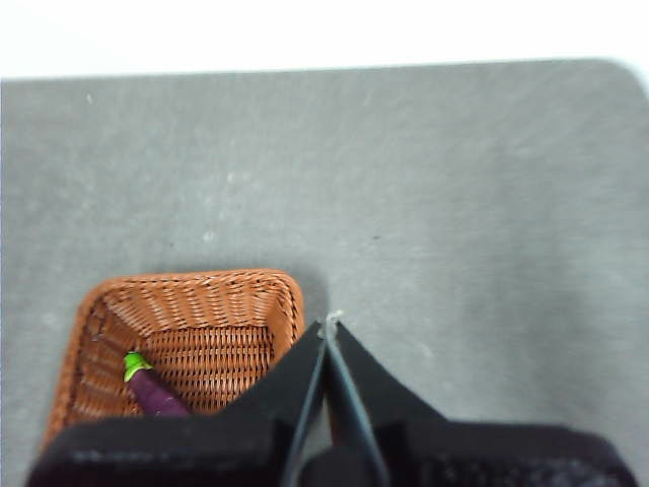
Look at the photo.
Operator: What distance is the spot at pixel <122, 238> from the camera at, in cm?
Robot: Approximately 50.8 cm.
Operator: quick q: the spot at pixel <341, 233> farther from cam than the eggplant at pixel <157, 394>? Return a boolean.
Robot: True
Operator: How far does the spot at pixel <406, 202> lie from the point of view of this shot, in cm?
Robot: I'd estimate 52.8 cm.
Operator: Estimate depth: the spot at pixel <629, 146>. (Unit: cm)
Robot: The spot at pixel <629, 146> sits about 56.6 cm away.
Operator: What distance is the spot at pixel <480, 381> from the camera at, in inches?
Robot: The depth is 16.5 in.
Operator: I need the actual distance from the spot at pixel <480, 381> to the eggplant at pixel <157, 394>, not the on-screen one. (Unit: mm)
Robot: Close to 281 mm.
